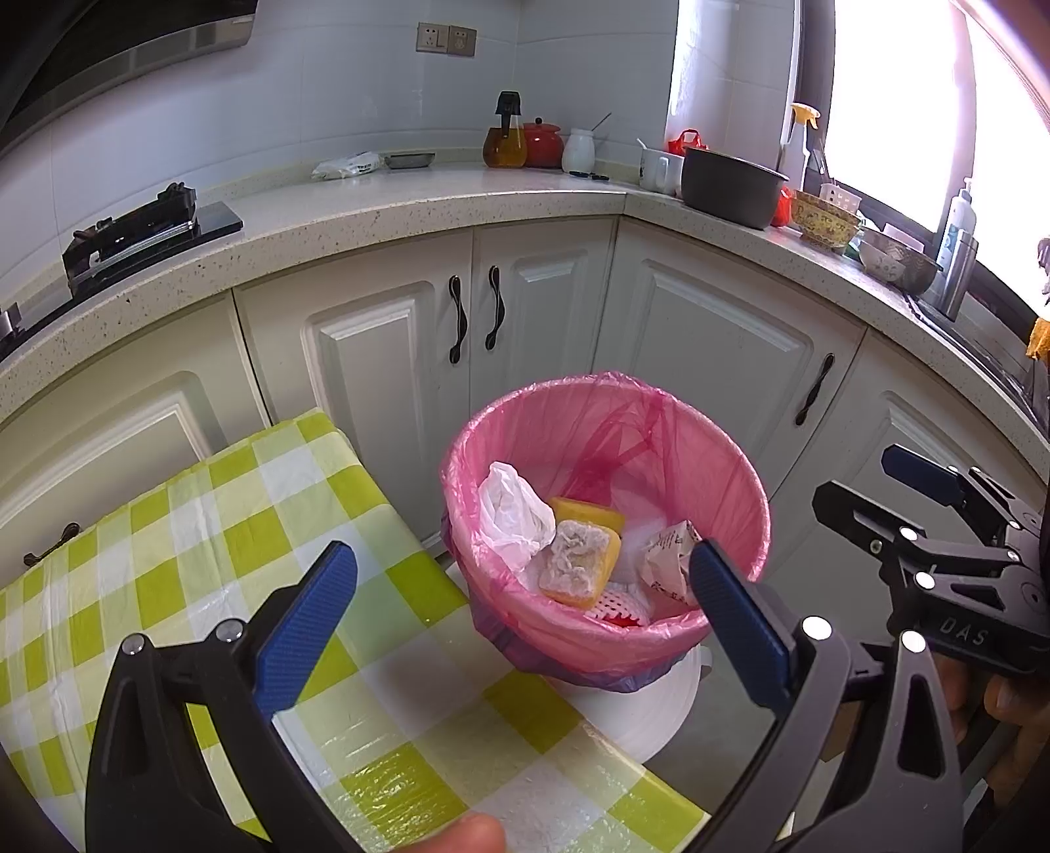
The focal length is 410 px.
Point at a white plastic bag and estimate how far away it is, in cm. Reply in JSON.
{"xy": [516, 520], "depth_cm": 27.8}
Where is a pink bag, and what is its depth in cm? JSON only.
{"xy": [610, 439], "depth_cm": 38.8}
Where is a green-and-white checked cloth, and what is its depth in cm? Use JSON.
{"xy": [413, 727], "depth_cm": 19.3}
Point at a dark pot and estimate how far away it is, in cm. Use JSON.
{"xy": [720, 185], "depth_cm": 47.0}
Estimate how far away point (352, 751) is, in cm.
17.3
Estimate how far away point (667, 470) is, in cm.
37.2
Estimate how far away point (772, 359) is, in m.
0.53
